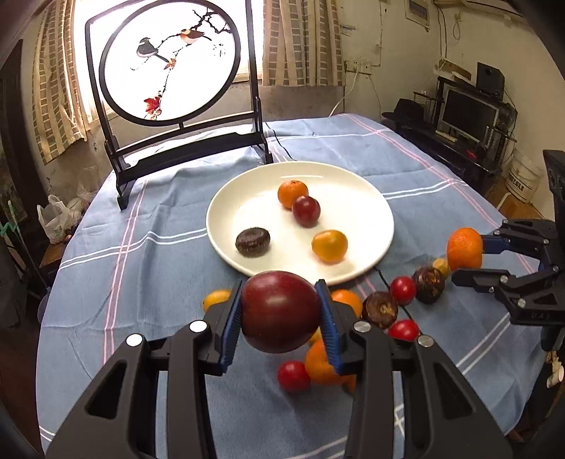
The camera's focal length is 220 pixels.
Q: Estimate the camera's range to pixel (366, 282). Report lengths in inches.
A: Around 9.3 in.
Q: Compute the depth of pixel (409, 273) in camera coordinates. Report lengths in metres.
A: Around 0.236 m.
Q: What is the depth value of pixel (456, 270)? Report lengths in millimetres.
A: Around 133 mm.
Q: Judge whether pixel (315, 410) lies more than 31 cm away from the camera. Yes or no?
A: No.
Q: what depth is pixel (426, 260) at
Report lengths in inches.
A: Around 9.4 in.
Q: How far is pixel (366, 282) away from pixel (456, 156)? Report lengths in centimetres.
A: Around 103.7 cm.
